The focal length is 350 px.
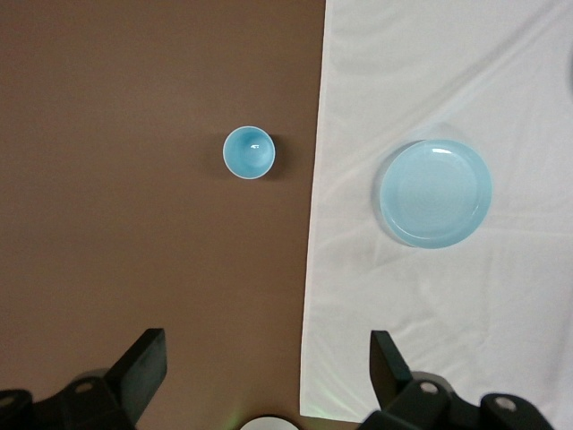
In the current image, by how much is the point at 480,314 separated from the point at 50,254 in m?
0.800

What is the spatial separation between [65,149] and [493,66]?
0.726m

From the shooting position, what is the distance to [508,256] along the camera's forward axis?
0.608 m

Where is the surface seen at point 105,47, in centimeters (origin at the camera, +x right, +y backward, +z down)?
(-30.1, -56.3, -28.1)

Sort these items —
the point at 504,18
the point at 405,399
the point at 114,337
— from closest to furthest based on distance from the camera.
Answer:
1. the point at 405,399
2. the point at 504,18
3. the point at 114,337

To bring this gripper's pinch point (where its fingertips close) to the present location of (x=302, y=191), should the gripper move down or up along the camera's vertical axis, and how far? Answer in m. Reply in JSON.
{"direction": "up", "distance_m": 0.110}

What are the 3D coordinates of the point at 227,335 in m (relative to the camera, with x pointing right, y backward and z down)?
(-0.117, -0.658, 0.222)

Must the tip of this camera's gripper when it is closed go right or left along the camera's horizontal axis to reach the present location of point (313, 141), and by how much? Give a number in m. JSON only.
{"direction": "right", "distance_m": 0.051}

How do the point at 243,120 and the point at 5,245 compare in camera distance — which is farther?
the point at 5,245

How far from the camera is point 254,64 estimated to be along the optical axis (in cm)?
56.1

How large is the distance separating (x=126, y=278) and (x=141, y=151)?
23.5cm

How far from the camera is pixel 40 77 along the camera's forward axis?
575 millimetres

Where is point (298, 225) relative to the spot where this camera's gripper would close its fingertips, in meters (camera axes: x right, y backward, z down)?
(0.027, -0.447, -0.051)

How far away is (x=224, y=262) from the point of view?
0.629 meters

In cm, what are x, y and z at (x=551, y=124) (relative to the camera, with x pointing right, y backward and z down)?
(42.8, -56.2, -15.3)

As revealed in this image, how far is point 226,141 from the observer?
21.19 inches

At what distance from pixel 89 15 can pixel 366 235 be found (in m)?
0.583

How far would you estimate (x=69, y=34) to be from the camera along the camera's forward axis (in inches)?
22.07

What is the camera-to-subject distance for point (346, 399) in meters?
0.678

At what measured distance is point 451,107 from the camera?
22.13 inches

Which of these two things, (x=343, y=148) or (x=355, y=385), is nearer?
(x=343, y=148)

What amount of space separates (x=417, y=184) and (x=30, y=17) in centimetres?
68.8

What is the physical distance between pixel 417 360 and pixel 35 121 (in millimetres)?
810

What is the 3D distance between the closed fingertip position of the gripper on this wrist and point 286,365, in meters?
0.549

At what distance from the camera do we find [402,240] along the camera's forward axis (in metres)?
0.608

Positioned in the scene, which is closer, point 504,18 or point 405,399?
point 405,399

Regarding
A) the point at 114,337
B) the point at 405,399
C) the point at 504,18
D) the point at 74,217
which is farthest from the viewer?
the point at 114,337
